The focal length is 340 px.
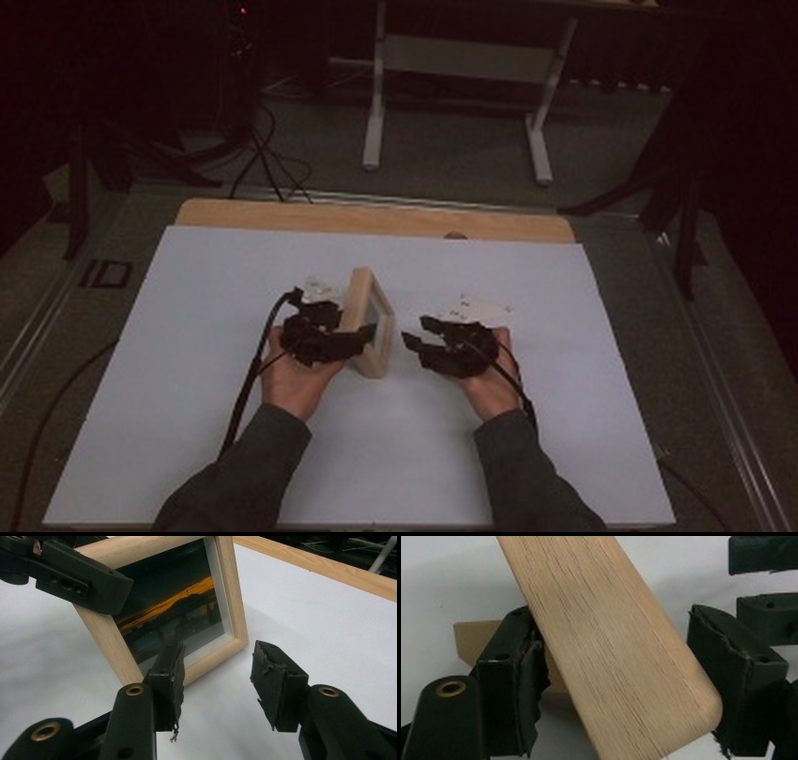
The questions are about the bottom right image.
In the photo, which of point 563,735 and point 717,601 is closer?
point 563,735

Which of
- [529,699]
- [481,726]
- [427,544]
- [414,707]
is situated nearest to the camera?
[481,726]

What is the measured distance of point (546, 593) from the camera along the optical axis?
74mm

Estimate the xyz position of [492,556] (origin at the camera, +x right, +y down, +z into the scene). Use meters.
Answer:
(-0.075, -0.064, 0.226)

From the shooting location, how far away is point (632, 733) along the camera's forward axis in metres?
0.075

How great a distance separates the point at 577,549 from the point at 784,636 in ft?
0.309

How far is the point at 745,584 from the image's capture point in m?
0.276

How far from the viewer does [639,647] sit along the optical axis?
0.071 meters

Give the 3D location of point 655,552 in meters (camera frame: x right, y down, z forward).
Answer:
(0.046, -0.079, 0.269)

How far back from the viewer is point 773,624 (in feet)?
0.434

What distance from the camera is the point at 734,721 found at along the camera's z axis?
0.250ft

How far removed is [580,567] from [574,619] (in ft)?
0.074

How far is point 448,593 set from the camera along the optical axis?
0.670 feet

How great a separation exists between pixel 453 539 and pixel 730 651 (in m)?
0.213

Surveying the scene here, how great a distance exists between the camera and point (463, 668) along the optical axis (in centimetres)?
18.5

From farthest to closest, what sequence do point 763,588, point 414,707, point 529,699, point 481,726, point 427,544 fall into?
point 763,588
point 427,544
point 414,707
point 529,699
point 481,726

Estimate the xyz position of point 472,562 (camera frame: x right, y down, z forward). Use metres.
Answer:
(-0.086, -0.058, 0.220)

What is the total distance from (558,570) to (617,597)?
0.017 m

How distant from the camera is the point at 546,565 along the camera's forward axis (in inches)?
3.41

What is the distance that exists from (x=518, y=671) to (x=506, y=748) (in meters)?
0.019

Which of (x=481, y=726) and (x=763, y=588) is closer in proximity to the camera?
(x=481, y=726)

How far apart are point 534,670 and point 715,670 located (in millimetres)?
44

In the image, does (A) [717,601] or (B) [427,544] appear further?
(A) [717,601]
